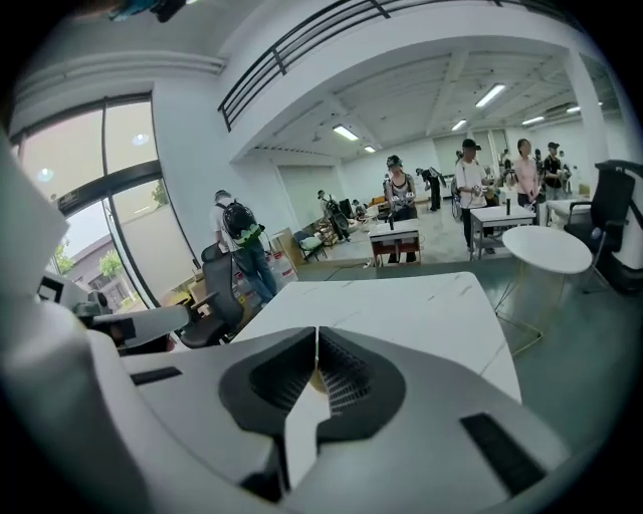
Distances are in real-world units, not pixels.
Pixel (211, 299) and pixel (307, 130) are 3.59 meters apart.
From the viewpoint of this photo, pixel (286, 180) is 3.87 meters away.
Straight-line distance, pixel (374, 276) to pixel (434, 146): 5.61 meters.
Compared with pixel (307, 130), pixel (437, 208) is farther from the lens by 1.33 meters.
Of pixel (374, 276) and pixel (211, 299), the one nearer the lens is pixel (211, 299).
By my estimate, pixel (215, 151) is 2.18 meters from the camera.
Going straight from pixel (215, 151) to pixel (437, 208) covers 6.12 meters.
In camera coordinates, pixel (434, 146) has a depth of 3.89 meters.
